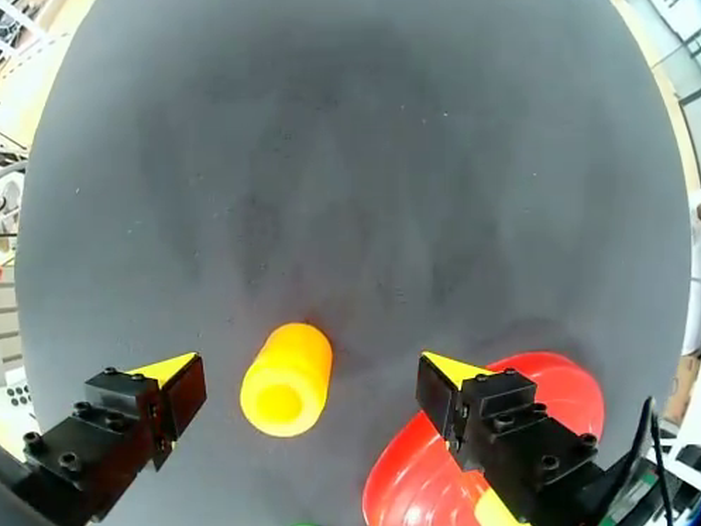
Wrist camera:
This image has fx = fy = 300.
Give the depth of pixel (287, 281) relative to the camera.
13.2 centimetres
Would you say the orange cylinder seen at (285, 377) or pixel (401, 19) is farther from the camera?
pixel (401, 19)
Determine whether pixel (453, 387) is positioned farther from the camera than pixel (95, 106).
no
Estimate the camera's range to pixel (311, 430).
13.2 centimetres
